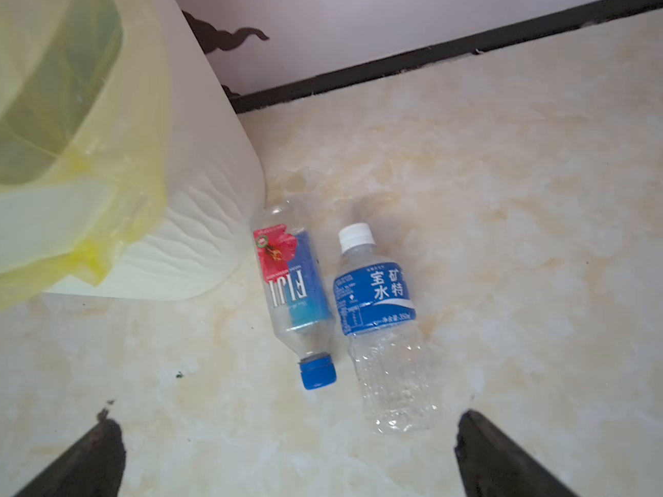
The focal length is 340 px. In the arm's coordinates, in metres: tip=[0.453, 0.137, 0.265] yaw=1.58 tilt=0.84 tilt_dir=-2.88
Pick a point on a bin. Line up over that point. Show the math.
Bin: at (195, 211)
Where the gripper would land: (359, 386)
Offset right in the image ≈ -0.101 m
Offset up in the image ≈ 0.120 m
Image right, in the arm's axes = (cos(yaw), sin(yaw)) = (cos(1.58), sin(1.58)) = (-0.009, 1.000)
Image up, in the arm's axes = (-sin(yaw), cos(yaw)) = (-1.000, -0.009)
Move = offset right × image right + offset up × image up = -0.101 × (-0.009, 1.000) + 0.120 × (-1.000, -0.009) = (-0.119, -0.102) m
New position = tip + move = (0.453, 0.137) + (-0.119, -0.102) = (0.334, 0.035) m
Distance to move = √((-0.119)² + (-0.102)²) = 0.157 m
Lined up to begin with (within 0.02 m)? 0.157 ≥ 0.02, so no
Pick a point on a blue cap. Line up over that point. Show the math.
Blue cap: at (318, 372)
Where the gripper would land: (359, 386)
Offset right in the image ≈ -0.031 m
Offset up in the image ≈ 0.012 m
Image right, in the arm's axes = (cos(yaw), sin(yaw)) = (cos(1.58), sin(1.58)) = (-0.009, 1.000)
Image up, in the arm's axes = (-sin(yaw), cos(yaw)) = (-1.000, -0.009)
Move = offset right × image right + offset up × image up = -0.031 × (-0.009, 1.000) + 0.012 × (-1.000, -0.009) = (-0.012, -0.031) m
New position = tip + move = (0.453, 0.137) + (-0.012, -0.031) = (0.441, 0.106) m
Distance to move = √((-0.012)² + (-0.031)²) = 0.033 m
Lined up to begin with (within 0.02 m)? 0.033 ≥ 0.02, so no
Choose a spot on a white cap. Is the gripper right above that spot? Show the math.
White cap: at (357, 237)
Where the gripper would land: (359, 386)
Offset right in the image ≈ 0.011 m
Offset up in the image ≈ 0.120 m
Image right, in the arm's axes = (cos(yaw), sin(yaw)) = (cos(1.58), sin(1.58)) = (-0.009, 1.000)
Image up, in the arm's axes = (-sin(yaw), cos(yaw)) = (-1.000, -0.009)
Move = offset right × image right + offset up × image up = 0.011 × (-0.009, 1.000) + 0.120 × (-1.000, -0.009) = (-0.120, 0.010) m
New position = tip + move = (0.453, 0.137) + (-0.120, 0.010) = (0.333, 0.147) m
Distance to move = √((-0.120)² + 0.010²) = 0.120 m
Lined up (within 0.02 m)? 0.120 ≥ 0.02, so no
